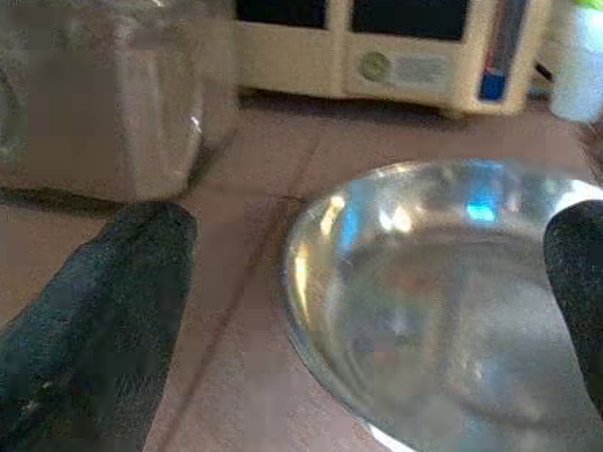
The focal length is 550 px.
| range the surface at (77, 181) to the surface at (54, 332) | 214 mm |
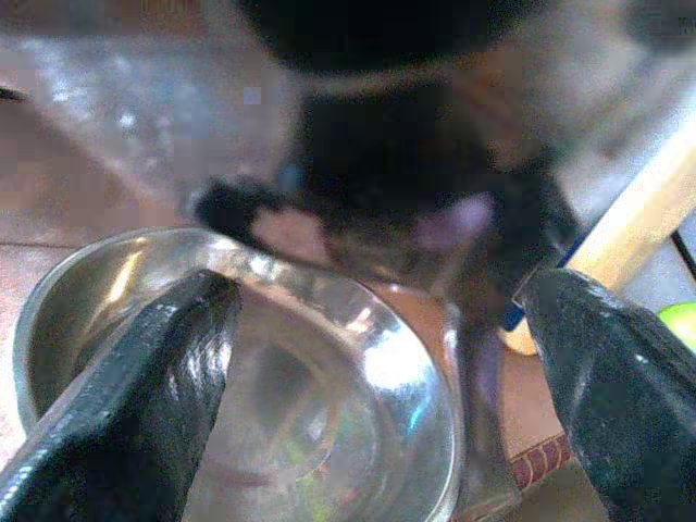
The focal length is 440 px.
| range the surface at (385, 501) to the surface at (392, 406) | 46 mm |
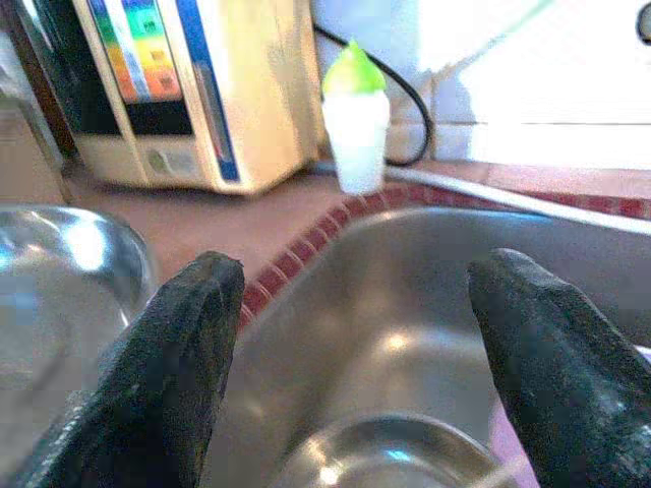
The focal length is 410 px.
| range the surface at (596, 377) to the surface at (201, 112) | 302 mm |
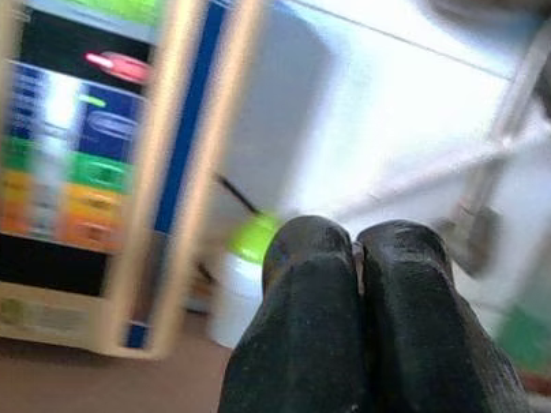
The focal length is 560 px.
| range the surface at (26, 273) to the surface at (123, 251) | 58 mm |
